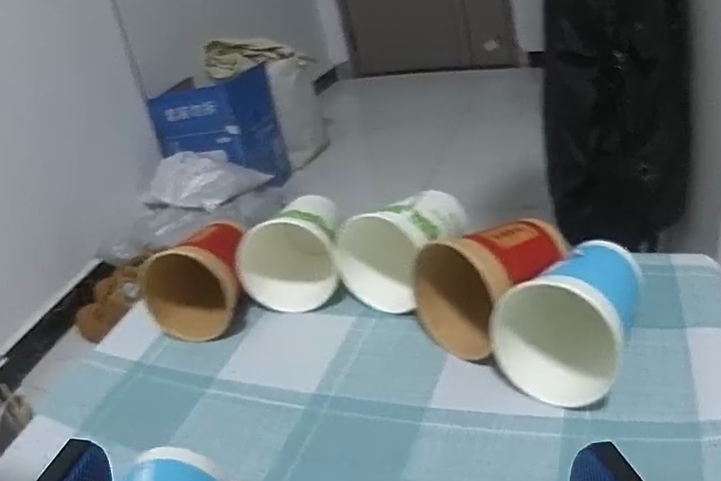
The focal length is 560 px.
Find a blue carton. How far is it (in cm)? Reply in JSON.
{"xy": [230, 115], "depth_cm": 143.7}
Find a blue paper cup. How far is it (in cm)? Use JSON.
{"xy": [555, 331], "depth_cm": 27.9}
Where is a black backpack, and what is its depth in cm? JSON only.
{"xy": [616, 31], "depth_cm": 44.7}
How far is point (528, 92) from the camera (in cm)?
208.6
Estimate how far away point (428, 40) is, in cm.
251.8
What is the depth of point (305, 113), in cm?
176.3
